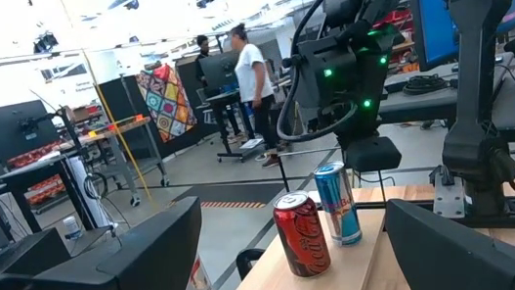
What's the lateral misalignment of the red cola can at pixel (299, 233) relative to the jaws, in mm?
38 mm to the right
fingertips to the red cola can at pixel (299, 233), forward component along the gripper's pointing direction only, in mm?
295 mm
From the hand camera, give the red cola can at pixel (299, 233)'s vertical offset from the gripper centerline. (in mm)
206 mm down
